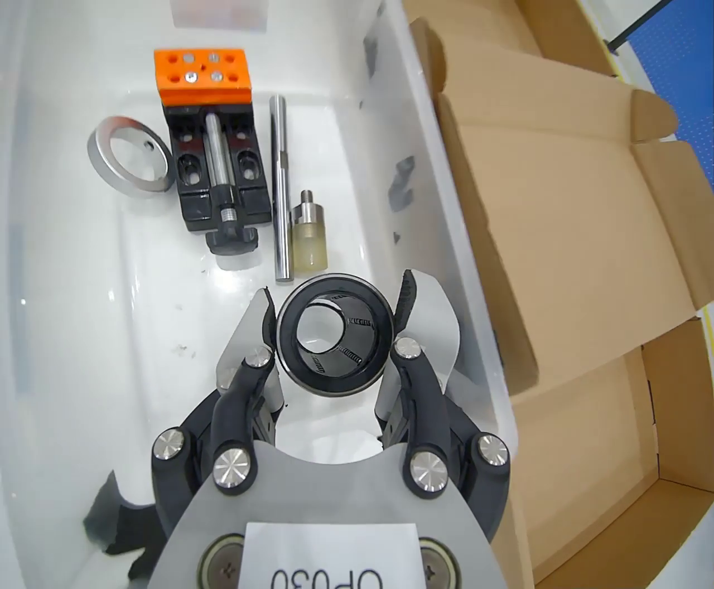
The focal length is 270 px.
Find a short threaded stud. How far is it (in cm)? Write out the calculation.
Location: (309, 235)
Opposite edges: (292, 234), (324, 232)
Apparent size = √((324 − 292)² + (234 − 232)²) = 32 px
Actual size ≈ 2.4 cm
Distance = focal length × actual size ÷ apparent size = 270 × 2.4 ÷ 32 = 20.2 cm
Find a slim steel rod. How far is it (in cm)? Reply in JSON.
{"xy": [281, 184], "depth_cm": 21.1}
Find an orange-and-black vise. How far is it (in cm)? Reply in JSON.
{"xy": [209, 150], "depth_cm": 18.0}
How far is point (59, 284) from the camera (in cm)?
17.0
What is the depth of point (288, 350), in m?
0.11
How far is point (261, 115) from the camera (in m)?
0.22
